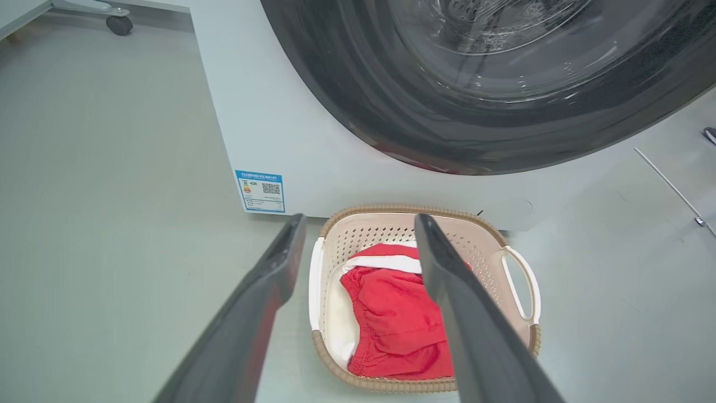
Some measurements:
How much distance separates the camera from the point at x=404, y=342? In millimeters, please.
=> 386mm
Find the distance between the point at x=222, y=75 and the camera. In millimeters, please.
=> 315mm
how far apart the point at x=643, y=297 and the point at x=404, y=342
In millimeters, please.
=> 702mm
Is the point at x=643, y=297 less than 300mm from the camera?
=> no
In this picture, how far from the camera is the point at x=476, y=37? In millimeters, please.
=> 296mm
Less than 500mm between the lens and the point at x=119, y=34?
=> no
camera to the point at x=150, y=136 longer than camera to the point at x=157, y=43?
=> no
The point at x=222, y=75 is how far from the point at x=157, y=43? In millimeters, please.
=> 855mm
